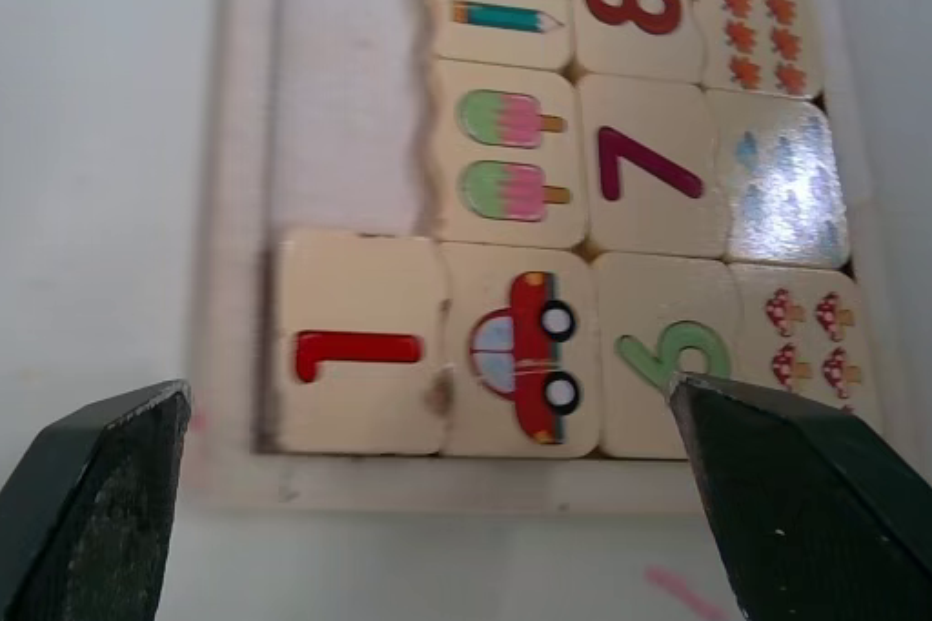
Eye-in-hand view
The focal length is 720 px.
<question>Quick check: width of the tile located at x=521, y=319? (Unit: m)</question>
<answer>0.027 m.</answer>
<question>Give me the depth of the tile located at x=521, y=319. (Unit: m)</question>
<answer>0.121 m.</answer>
